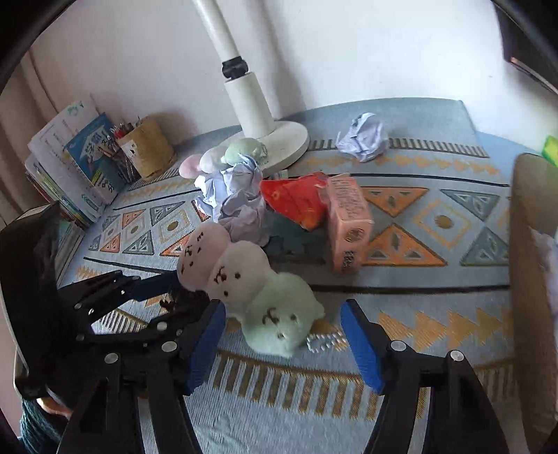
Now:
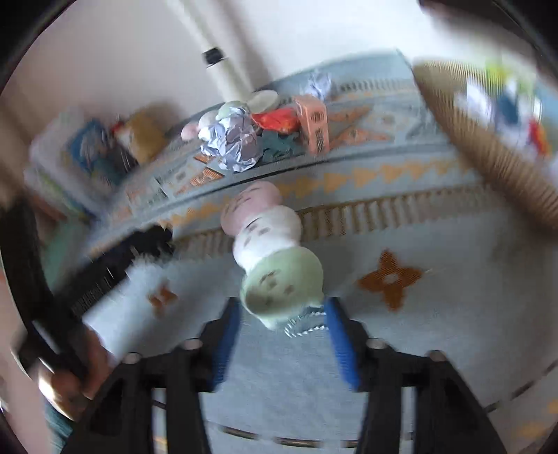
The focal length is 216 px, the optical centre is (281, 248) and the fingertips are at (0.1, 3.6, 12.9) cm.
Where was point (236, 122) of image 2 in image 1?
[239, 185]
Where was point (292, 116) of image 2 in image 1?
[318, 202]
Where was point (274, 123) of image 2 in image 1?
[291, 209]
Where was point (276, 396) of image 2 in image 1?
out of view
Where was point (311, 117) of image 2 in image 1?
[346, 235]
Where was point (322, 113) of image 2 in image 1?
[363, 231]
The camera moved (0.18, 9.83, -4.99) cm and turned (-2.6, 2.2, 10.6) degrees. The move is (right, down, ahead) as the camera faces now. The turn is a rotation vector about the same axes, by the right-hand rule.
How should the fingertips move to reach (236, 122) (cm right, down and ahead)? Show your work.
In image 1: (239, 185)
Lens distortion: too large to triangulate
Depth by eye ≈ 23.7 cm
Right of the camera ≈ -5.8 cm
Down from the camera ≈ -16.0 cm
Offset = (right, down, depth) - fingertips = (-5.8, -16.0, 23.7) - (0.1, 3.6, 12.9) = (-5.9, -19.6, 10.8) cm
Would closing now pinch that exact spot? no
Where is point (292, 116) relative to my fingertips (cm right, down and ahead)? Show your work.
In image 1: (318, 202)
Lens distortion: too large to triangulate
Depth by eye ≈ 18.9 cm
Right of the camera ≈ 1.1 cm
Down from the camera ≈ -13.4 cm
Offset = (right, down, depth) - fingertips = (1.1, -13.4, 18.9) - (0.1, 3.6, 12.9) = (1.0, -17.0, 6.0) cm
Would closing now pinch that exact spot? no
